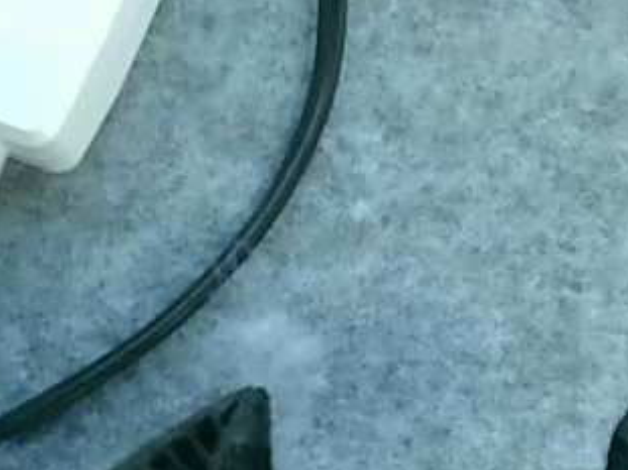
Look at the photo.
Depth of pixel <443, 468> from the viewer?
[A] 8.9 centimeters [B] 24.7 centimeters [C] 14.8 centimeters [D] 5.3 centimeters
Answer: [C]
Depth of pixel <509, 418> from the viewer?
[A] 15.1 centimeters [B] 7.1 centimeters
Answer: [A]
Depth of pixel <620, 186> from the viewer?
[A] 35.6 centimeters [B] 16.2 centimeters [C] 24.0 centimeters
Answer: [B]
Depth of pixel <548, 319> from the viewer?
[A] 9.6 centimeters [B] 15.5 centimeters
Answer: [B]
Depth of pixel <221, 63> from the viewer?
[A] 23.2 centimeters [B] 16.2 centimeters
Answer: [B]
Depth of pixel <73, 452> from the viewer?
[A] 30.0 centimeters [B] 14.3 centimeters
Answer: [B]
